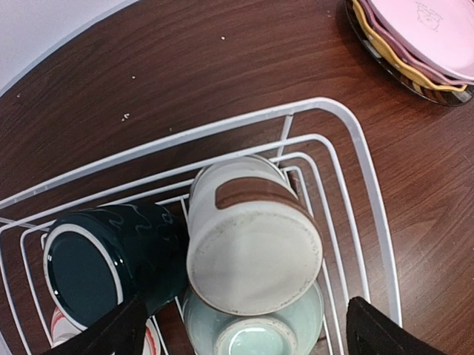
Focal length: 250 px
- up/down move to align with the light pink plate @ (435, 29) (tool frame): 177 mm up
- up/down move to align with the dark green cup (tool frame): 8 mm up
- the light pink plate @ (435, 29) lateral side relative to the gripper: Right
- the dark green cup depth along approach from the gripper tips: 24 mm
